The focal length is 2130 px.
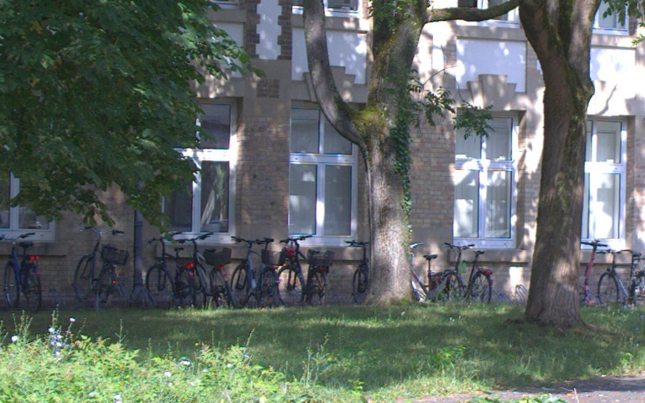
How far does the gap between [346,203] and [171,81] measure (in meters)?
15.4

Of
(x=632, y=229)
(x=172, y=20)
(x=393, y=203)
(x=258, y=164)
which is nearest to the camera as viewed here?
(x=172, y=20)

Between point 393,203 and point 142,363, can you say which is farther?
point 393,203

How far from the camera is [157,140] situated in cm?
1949

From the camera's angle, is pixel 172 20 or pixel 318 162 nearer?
pixel 172 20

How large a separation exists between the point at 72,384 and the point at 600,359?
5.42m

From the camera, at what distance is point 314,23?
33852 millimetres

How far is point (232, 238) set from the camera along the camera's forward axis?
1234 inches

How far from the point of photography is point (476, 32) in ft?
115

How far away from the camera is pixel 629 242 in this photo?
118ft

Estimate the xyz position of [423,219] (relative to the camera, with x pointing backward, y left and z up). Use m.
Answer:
(-28.12, -1.34, -0.23)

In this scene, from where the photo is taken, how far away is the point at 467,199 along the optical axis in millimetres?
34879

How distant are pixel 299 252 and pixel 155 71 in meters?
12.0

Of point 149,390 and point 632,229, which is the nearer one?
point 149,390

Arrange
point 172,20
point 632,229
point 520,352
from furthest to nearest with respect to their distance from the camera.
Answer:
point 632,229 → point 172,20 → point 520,352

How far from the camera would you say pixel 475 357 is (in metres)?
16.8

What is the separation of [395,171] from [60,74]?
816 centimetres

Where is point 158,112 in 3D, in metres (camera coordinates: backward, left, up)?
(-20.16, 1.54, 0.83)

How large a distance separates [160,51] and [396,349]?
403 centimetres

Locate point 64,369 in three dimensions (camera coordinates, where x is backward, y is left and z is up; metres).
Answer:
(-14.54, 1.75, -1.14)

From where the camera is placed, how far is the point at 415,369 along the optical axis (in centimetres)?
1639

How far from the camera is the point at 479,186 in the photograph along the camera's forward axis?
117ft

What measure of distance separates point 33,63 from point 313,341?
346cm
